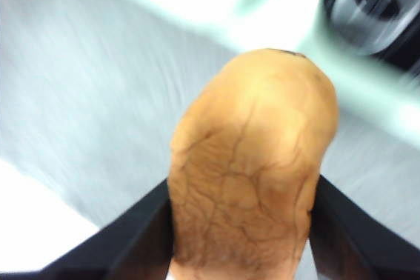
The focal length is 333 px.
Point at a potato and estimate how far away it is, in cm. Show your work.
Location: (253, 166)
Edge pixels: (170, 164), (320, 164)
Span in pixels = 320 - 170 = 150 px
True span: about 4.2 cm
Distance = focal length * true span / span in pixels = 333 * 4.2 / 150 = 9.3 cm
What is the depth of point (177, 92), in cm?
25.8
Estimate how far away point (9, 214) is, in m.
0.332
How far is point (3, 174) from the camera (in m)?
0.326
